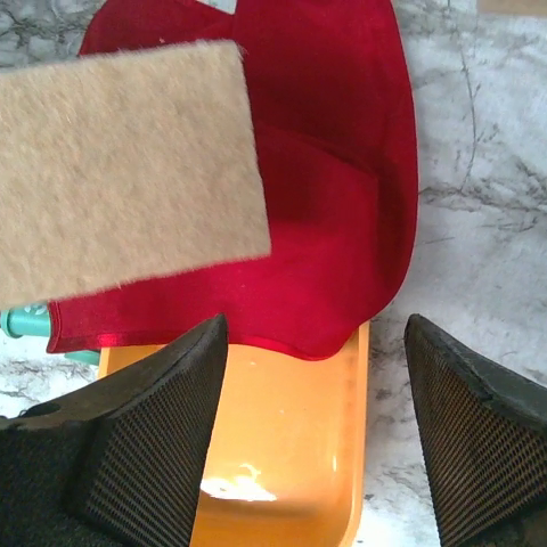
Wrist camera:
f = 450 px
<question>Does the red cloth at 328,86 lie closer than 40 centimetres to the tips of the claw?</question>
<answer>yes</answer>
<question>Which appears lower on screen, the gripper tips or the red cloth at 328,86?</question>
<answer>the gripper tips</answer>
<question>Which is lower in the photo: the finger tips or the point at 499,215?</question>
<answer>the finger tips</answer>
